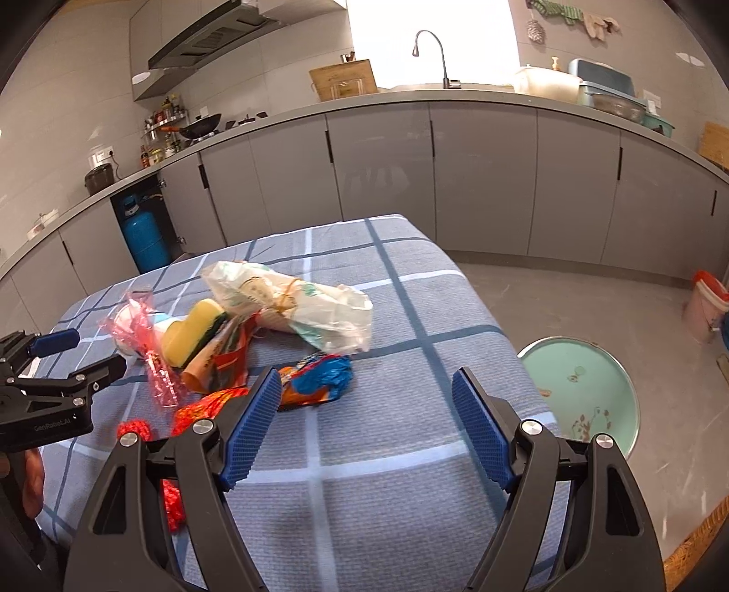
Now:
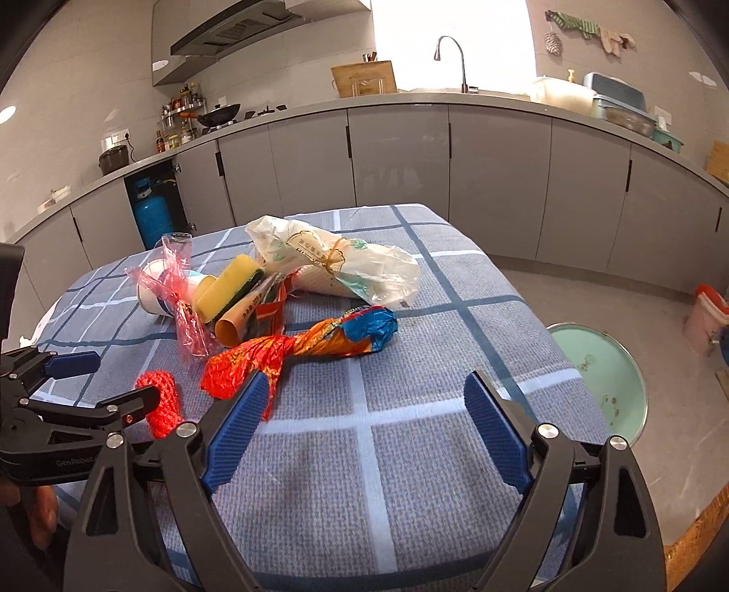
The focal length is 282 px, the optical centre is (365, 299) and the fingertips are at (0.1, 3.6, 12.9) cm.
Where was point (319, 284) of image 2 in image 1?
[280, 324]
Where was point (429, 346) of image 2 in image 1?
[388, 392]
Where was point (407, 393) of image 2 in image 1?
[360, 447]
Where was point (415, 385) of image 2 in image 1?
[369, 438]
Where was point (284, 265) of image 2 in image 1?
[243, 309]
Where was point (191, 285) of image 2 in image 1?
[158, 332]
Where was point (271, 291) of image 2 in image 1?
[232, 337]
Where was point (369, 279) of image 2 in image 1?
[321, 327]
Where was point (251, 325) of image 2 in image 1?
[216, 372]
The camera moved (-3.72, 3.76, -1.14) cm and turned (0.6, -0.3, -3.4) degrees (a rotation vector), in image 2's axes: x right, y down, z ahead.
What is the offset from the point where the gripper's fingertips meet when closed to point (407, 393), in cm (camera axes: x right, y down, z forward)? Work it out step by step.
In image 1: (360, 447)
Lens distortion: too large to triangulate
Depth ≈ 18.2 cm
Right of the camera ≈ 2.9 cm
Down from the camera ≈ 6.4 cm
From the fingertips = (right, down, depth) − fingertips = (2.9, 6.4, 18.2) − (0.1, 3.6, 12.9) = (2.8, 2.8, 5.3) cm
Between the fingers? no
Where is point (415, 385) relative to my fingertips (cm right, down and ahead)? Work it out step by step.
In image 1: (369, 438)
Lens distortion: too large to triangulate
Depth ≈ 18.7 cm
Right of the camera ≈ 3.5 cm
Down from the camera ≈ 6.0 cm
From the fingertips = (right, down, depth) − fingertips = (3.5, 6.0, 18.7) − (0.1, 3.6, 12.9) = (3.4, 2.4, 5.8) cm
Between the fingers? no
